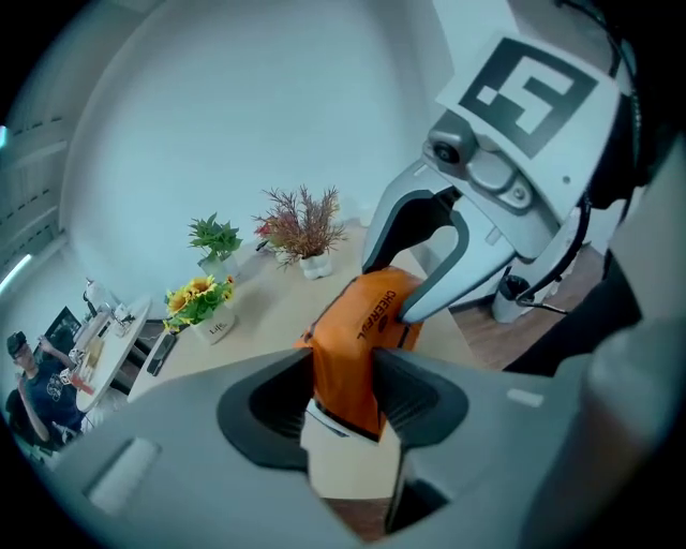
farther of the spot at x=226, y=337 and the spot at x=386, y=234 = The spot at x=226, y=337.
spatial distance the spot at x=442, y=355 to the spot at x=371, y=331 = 241 millimeters.
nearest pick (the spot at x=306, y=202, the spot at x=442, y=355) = The spot at x=442, y=355.
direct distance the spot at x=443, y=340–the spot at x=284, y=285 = 476 millimeters.
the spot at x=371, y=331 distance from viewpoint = 108 millimeters.
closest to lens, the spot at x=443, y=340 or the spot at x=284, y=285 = The spot at x=443, y=340.
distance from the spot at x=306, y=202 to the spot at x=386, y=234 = 376 millimeters.
